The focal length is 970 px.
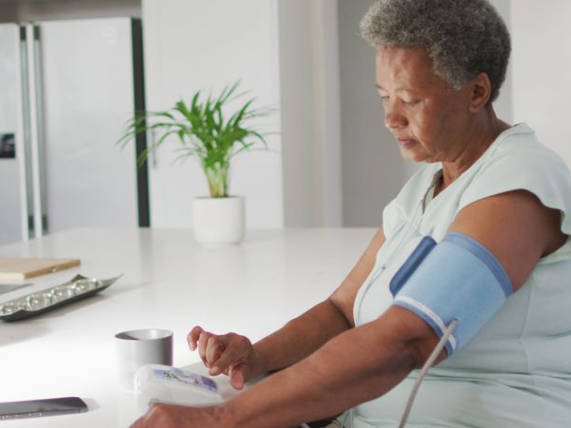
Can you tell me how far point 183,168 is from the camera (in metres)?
4.15

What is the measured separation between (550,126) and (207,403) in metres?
2.66

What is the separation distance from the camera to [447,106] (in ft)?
4.64

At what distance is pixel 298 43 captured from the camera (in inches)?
170

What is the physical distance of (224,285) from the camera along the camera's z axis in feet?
6.90

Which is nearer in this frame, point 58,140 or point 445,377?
point 445,377

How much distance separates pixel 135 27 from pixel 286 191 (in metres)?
1.02

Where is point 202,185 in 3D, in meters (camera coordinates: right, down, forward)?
(-0.36, -0.12, 4.16)

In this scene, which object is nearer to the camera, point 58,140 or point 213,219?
point 213,219

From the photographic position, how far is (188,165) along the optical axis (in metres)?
4.15

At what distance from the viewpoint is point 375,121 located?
16.9 feet

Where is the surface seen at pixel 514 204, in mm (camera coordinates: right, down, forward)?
(298, -13, 1262)

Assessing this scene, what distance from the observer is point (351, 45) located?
513 centimetres

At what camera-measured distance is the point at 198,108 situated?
2.68m

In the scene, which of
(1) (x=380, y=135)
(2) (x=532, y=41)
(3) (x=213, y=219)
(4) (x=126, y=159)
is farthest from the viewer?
(1) (x=380, y=135)

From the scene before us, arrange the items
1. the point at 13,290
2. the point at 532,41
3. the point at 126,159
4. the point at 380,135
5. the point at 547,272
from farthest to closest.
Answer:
1. the point at 380,135
2. the point at 126,159
3. the point at 532,41
4. the point at 13,290
5. the point at 547,272

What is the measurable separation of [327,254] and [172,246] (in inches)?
20.4

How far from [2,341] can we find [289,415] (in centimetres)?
67

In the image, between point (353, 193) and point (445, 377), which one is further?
point (353, 193)

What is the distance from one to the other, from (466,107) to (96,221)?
313 cm

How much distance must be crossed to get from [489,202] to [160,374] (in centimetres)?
48

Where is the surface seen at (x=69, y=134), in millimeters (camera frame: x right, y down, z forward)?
(-967, -355, 4332)

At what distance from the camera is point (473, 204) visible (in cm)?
128
